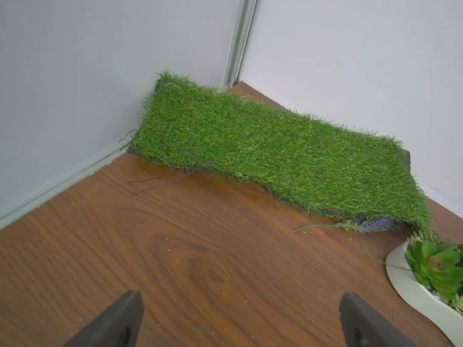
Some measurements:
Which way and how far, horizontally and vertically, to line the fingers up with the white succulent planter at (461, 332) in cm? -> 24.8 centimetres to the right and 15.6 centimetres down
Still short of the white succulent planter at (461, 332) after the jaws advance 20 centimetres straight ahead? -> nope
